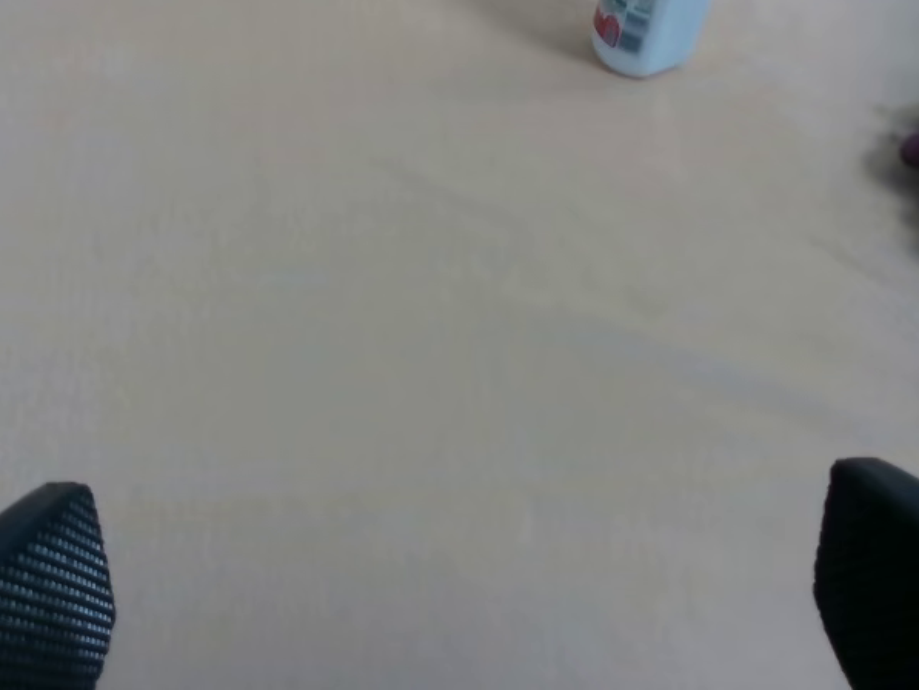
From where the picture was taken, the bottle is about 49.0 cm away.
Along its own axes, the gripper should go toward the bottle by 11.7 cm to the right and 3.0 cm up.
